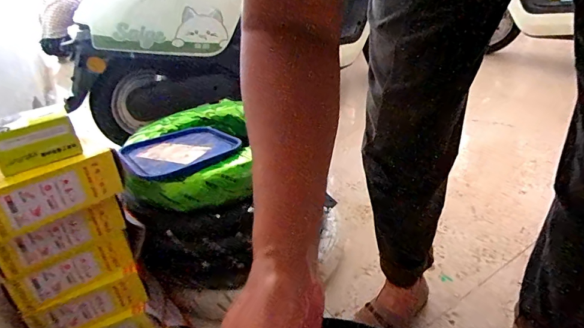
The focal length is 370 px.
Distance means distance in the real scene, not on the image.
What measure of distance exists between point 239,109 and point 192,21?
519 millimetres

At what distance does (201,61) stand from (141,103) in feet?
0.892

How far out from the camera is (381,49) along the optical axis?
49.1 cm

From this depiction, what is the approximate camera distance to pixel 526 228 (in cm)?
92.3

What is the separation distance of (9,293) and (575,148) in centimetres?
81.1

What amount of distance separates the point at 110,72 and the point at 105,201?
2.683ft

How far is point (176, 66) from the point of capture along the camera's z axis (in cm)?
132.0

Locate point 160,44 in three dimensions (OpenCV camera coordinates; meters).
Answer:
(-0.442, -0.405, 1.238)

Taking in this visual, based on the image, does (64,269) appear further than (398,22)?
Yes

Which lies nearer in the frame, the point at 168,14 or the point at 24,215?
the point at 24,215

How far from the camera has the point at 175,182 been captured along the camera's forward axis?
645 millimetres

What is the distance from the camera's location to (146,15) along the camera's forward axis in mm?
1190

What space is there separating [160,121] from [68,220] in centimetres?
36.2

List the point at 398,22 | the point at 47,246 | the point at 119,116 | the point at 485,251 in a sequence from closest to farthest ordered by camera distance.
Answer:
1. the point at 398,22
2. the point at 47,246
3. the point at 485,251
4. the point at 119,116

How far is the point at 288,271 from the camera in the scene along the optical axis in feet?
0.790

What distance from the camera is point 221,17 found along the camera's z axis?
1.323 meters

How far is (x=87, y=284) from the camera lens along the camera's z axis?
2.040ft

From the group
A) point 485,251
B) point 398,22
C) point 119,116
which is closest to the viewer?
point 398,22

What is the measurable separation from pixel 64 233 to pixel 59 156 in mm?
123

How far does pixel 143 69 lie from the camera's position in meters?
1.282

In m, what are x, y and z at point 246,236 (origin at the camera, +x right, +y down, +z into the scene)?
(-0.082, 0.132, 0.673)

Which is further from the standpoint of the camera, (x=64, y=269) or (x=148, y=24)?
(x=148, y=24)

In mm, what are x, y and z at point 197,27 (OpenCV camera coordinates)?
(-330, -480, 1281)
